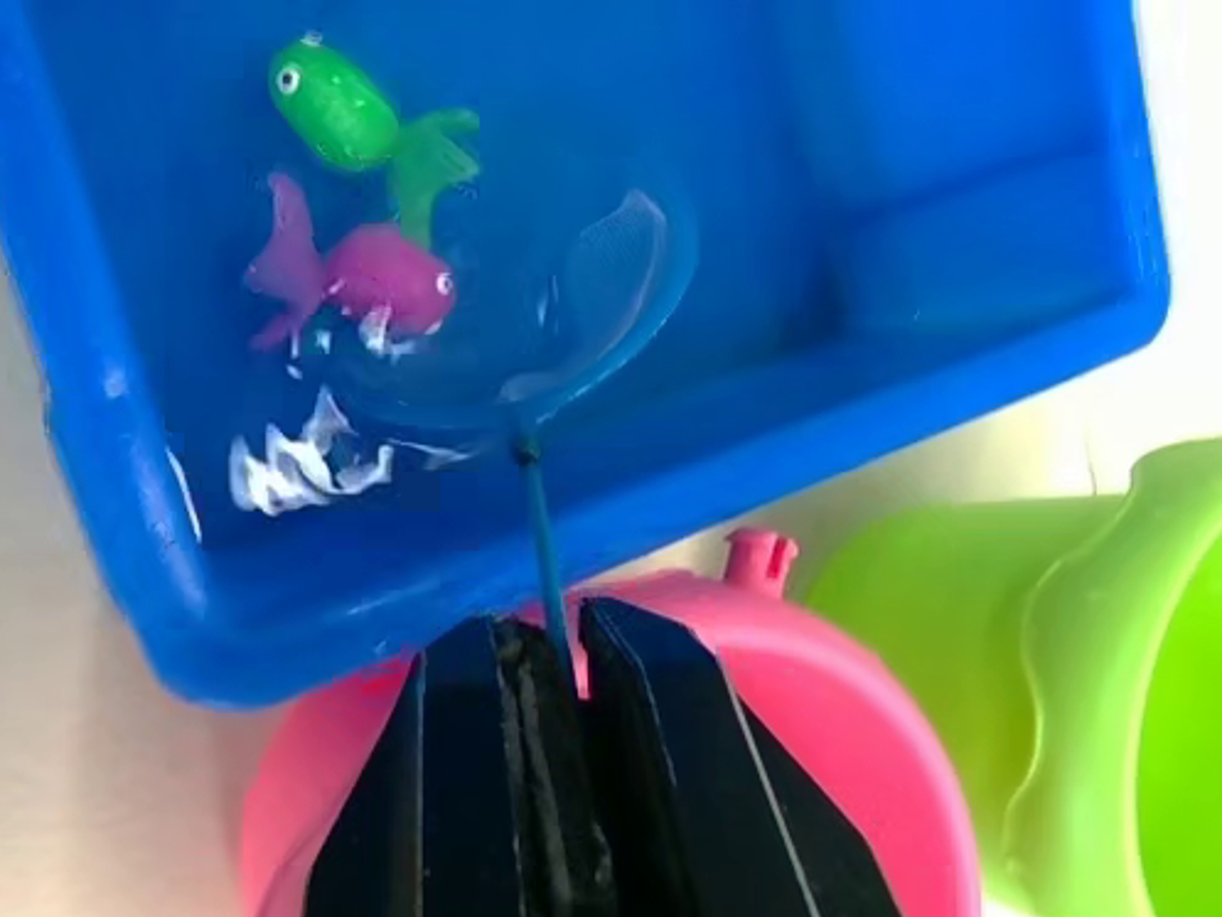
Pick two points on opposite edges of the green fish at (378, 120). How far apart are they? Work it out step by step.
Real span: about 3.7 cm
Edge pixels: (292, 44), (451, 184)
Span in the image = sqrt((451 - 292)^2 + (184 - 44)^2) = 212 px
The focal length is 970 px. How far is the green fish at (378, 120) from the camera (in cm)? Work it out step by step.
Depth = focal length * real span / span in the image = 970 * 3.7 / 212 = 16.9 cm
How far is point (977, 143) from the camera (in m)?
0.206
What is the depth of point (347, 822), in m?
0.065
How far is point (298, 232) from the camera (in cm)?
17.3
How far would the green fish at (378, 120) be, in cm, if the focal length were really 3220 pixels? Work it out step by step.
Depth = focal length * real span / span in the image = 3220 * 3.7 / 212 = 56.2 cm
